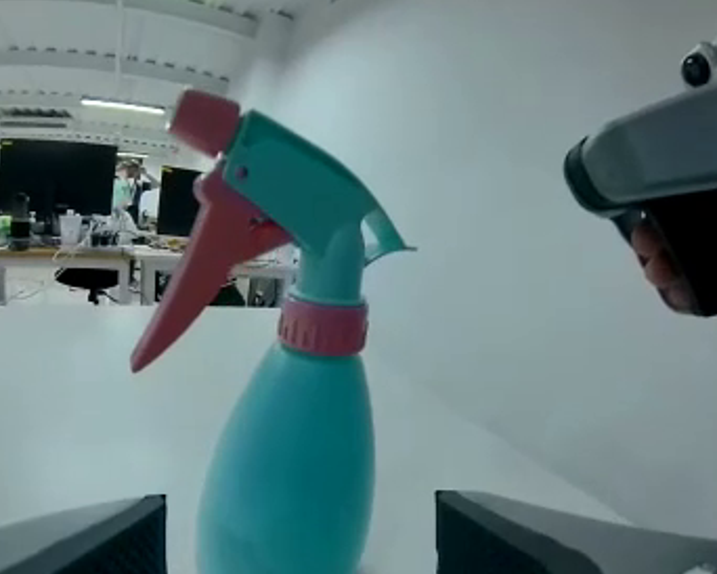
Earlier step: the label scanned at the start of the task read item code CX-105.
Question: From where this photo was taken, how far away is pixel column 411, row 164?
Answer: 1.36m or so.

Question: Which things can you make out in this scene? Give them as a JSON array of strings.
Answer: ["spray bottle", "gripper jaws", "grey and black device", "monitors", "desks", "chair", "ceiling light", "person", "white wall"]

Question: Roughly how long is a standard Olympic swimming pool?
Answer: 50 metres

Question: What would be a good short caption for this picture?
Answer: Teal and pink object between gripper jaws

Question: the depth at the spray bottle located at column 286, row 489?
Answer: Estimated at 0.08m.

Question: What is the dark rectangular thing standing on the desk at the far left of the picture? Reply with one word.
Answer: Monitor

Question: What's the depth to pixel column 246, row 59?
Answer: Somewhere near 2.65m.

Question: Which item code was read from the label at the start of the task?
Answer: CX-105

